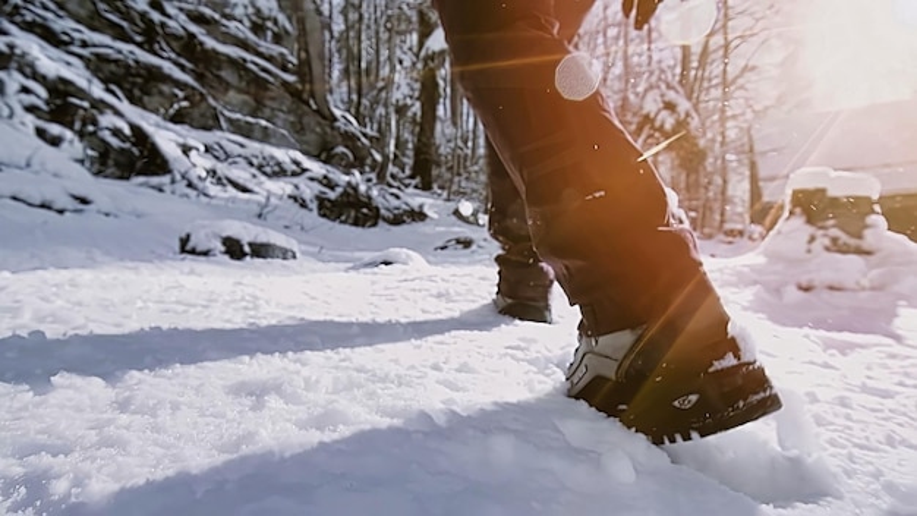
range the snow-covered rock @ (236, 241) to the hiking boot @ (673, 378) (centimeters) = 237
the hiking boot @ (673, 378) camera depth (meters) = 0.99
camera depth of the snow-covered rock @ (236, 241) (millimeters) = 3046
